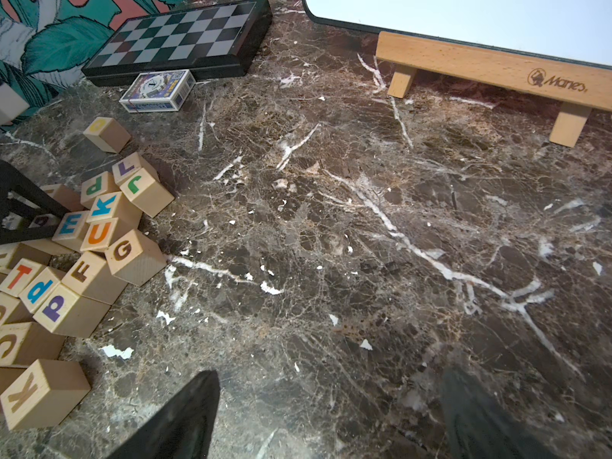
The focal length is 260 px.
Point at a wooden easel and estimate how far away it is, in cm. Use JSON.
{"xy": [587, 88], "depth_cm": 18.5}
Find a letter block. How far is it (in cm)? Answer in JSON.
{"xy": [136, 260], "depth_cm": 21.7}
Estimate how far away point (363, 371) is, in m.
0.175
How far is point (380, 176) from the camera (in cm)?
24.7
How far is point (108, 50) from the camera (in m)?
0.425
